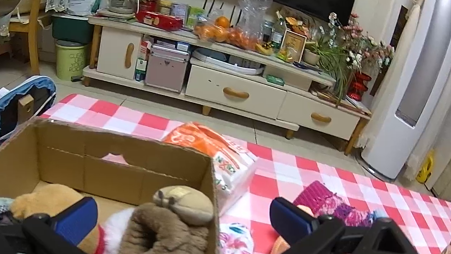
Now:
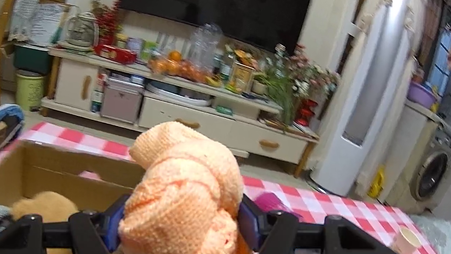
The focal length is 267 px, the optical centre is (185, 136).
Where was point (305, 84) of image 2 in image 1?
[358, 56]
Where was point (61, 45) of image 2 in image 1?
[102, 13]
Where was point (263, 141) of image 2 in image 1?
[314, 114]
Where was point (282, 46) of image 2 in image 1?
[335, 15]
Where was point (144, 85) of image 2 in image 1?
[190, 52]
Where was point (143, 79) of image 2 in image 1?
[188, 46]
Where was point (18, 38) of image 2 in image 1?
[56, 8]
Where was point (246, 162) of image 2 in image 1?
[295, 135]
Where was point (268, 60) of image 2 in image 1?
[321, 29]
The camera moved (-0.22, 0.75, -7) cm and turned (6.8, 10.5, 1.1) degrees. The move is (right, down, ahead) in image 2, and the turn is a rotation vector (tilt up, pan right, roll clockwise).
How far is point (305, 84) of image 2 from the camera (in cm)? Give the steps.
Same point in image 1: (358, 56)
Lens distortion: too large to triangulate
Depth ~ 152.5 cm
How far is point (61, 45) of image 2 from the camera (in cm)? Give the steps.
Same point in image 1: (102, 13)
Lens distortion: too large to triangulate
Depth ~ 134.1 cm
